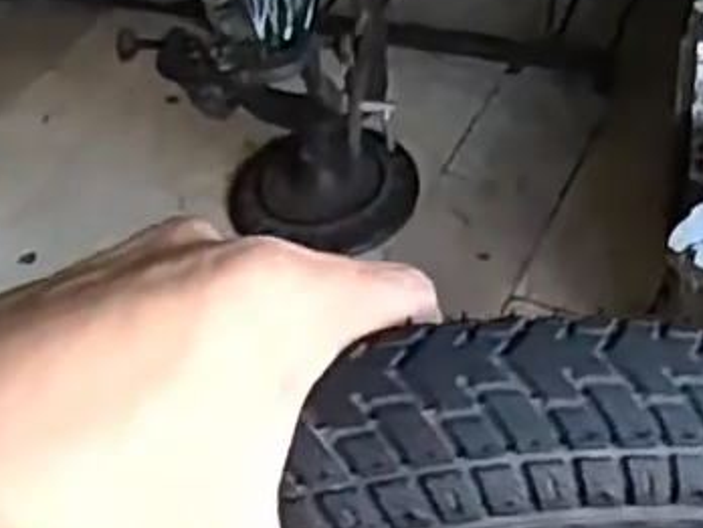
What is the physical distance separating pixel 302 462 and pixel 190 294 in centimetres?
3.9

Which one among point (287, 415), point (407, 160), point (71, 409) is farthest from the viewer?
point (407, 160)

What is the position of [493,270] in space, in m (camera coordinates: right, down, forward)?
(0.156, 0.006, 1.339)

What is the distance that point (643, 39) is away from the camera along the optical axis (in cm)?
146.4

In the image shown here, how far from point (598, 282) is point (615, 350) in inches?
43.27

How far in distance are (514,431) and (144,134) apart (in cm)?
131.8

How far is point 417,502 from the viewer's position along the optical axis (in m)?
0.243

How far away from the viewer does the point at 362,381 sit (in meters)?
0.246

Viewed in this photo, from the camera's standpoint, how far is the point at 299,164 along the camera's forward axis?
1.430 meters

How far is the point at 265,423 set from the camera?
0.783 feet

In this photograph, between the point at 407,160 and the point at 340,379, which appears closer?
the point at 340,379

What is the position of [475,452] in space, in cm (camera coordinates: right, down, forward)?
(2.4, 3.6, 24.1)

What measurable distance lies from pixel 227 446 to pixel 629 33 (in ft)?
4.438

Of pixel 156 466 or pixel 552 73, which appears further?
pixel 552 73

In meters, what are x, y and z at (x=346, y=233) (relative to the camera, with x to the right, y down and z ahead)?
(-0.005, -0.036, 1.434)

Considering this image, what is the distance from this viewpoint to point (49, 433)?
0.213 metres

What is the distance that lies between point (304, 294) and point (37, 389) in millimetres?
55

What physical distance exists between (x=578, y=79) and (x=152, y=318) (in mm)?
1331

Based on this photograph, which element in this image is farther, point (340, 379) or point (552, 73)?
point (552, 73)

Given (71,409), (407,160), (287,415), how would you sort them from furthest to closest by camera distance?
(407,160), (287,415), (71,409)

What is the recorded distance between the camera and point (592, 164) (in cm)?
144.7

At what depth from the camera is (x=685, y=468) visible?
0.247 meters

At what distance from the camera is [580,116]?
1.482 m
